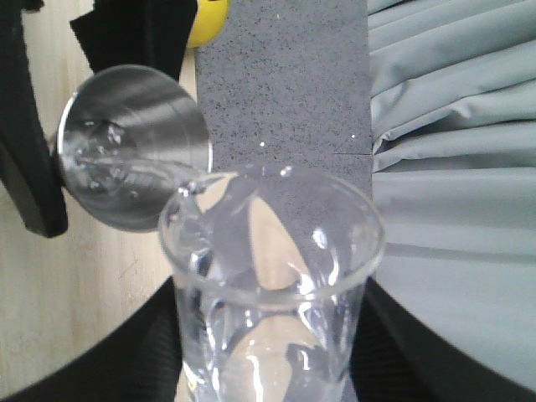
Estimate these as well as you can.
How wide do my fingers need to spread to hold the jigger at pixel column 132, row 140 in meters? Answer in JSON.
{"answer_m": 0.04}
What distance is the jigger at pixel column 132, row 140 from the camera at in meters? Answer in JSON.
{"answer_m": 0.13}
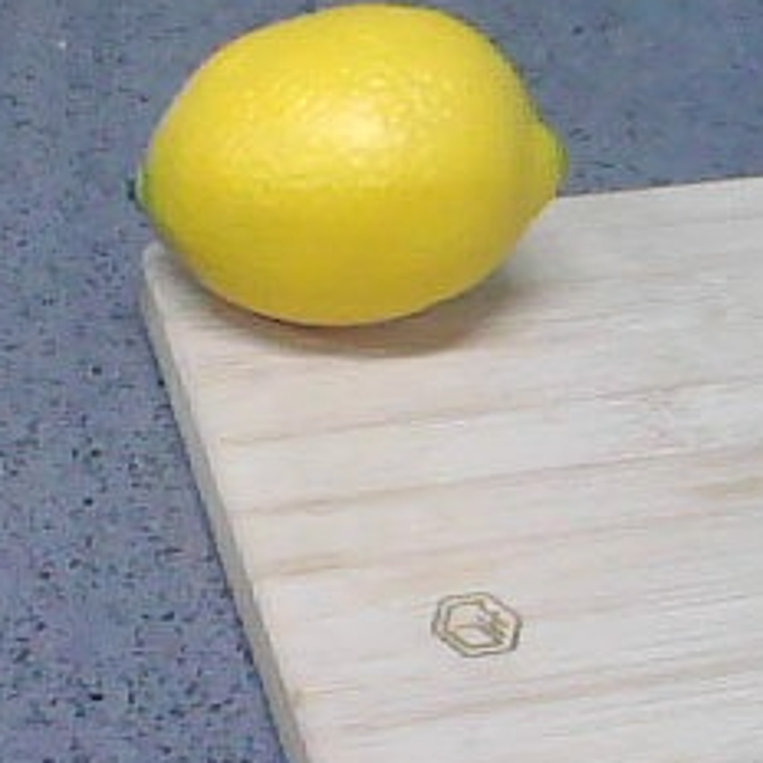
How wide do my fingers need to spread to hold the lemon in meters? Answer in JSON.
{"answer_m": 0.08}
What distance is the lemon from the camera at in meters? Answer in JSON.
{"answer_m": 0.32}
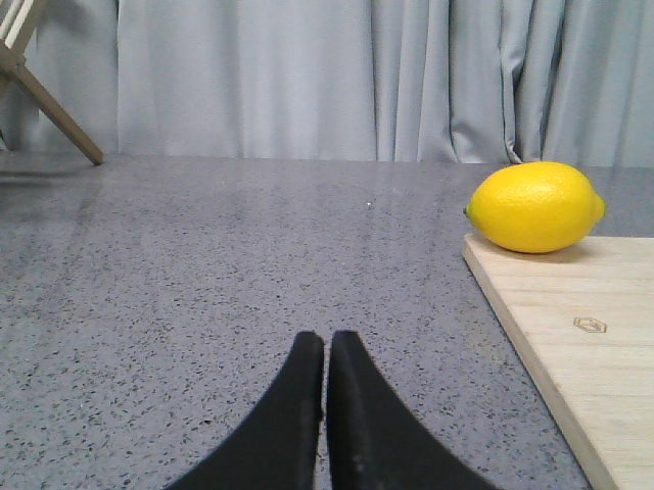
What distance is the lemon from the camera at in meters? Answer in JSON.
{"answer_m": 0.34}
